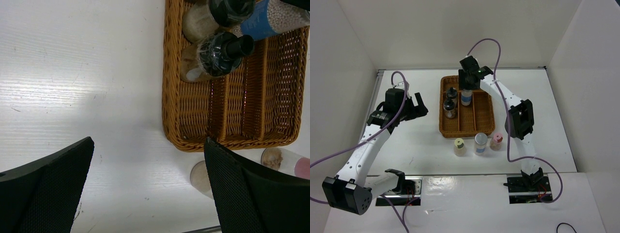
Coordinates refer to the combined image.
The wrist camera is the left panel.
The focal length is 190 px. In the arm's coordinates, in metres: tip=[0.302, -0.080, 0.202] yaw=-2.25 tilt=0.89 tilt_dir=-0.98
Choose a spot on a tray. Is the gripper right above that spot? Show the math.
Tray: pixel (167, 97)
Going straight down, the gripper lands at: (114, 123)
Offset right in the image ≈ 0.085 m
Offset up in the image ≈ 0.044 m
Image right, in the arm's axes = (cos(yaw), sin(yaw)) = (cos(-2.25), sin(-2.25)) = (-0.628, -0.778)
Image up, in the arm's axes = (-sin(yaw), cos(yaw)) = (0.778, -0.628)
Move = offset right × image right + offset up × image up = 0.085 × (-0.628, -0.778) + 0.044 × (0.778, -0.628) = (-0.019, -0.094) m
Goal = tip + move = (0.302, -0.080) + (-0.019, -0.094) = (0.283, -0.174) m
Length of the move = √((-0.019)² + (-0.094)²) = 0.096 m
Lined up (within 0.02 m)? 0.096 ≥ 0.02, so no
